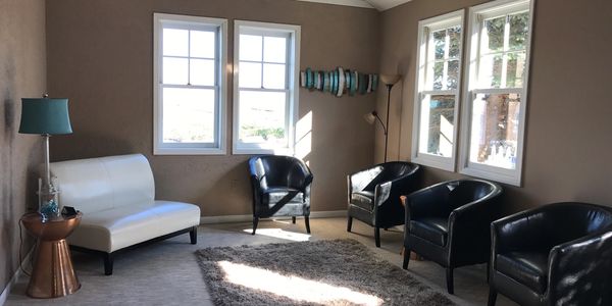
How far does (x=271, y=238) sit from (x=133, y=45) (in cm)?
248

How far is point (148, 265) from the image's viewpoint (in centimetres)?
398

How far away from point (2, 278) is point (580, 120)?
160 inches

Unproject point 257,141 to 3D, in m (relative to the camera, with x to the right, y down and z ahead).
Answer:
(-0.58, -0.14, 5.71)

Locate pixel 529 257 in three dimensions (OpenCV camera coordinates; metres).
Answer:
(1.40, 0.65, 2.99)

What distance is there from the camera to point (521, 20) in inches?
155

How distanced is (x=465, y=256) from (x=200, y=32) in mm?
3647

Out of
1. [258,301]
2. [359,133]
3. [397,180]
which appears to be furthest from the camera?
[359,133]

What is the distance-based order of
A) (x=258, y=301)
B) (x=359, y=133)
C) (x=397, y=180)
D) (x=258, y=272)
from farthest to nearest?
(x=359, y=133)
(x=397, y=180)
(x=258, y=272)
(x=258, y=301)

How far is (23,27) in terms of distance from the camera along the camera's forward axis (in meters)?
3.73

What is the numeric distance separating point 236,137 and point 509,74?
294 centimetres

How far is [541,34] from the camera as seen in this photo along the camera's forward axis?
3.67 metres

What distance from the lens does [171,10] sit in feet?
16.7

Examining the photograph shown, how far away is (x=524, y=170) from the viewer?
381cm

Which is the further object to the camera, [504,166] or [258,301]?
[504,166]

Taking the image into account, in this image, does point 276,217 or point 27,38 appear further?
point 276,217

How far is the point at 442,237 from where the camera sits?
360cm

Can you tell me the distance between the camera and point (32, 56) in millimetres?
4059

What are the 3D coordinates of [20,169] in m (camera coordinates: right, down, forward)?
(-2.16, 0.13, 3.62)

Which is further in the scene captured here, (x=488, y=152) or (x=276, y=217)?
(x=276, y=217)

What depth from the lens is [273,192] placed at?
496cm

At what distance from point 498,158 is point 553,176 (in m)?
0.67

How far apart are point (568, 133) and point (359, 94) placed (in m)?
2.84
